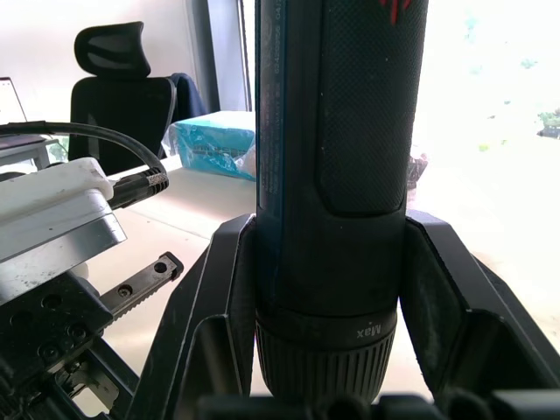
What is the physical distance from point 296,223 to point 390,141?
0.03 meters

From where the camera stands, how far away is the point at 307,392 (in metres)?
0.09

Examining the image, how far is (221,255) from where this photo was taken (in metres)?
0.07

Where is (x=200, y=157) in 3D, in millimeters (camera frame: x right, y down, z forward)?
(-150, -97, 653)

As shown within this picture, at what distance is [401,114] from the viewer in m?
0.07

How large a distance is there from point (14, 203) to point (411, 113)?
0.314ft

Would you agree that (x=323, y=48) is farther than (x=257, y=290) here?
No

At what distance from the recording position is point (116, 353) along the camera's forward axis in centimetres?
13.2

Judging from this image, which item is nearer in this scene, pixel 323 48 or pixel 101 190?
pixel 323 48

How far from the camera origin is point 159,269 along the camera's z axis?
0.17 metres

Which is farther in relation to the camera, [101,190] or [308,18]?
[101,190]

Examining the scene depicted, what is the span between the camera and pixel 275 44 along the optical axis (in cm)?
6.6

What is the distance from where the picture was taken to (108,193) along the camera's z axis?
101 mm

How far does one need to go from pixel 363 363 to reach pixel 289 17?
0.258ft

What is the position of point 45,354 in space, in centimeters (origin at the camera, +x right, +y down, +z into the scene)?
(-7.7, 4.9, 11.2)

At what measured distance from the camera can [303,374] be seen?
0.09 m

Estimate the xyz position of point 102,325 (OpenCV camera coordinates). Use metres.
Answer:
(-0.065, 0.044, 0.126)

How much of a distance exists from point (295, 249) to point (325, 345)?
2.5 cm

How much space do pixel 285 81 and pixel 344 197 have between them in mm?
26

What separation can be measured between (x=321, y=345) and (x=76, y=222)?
7.1 centimetres

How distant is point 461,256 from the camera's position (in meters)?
0.07
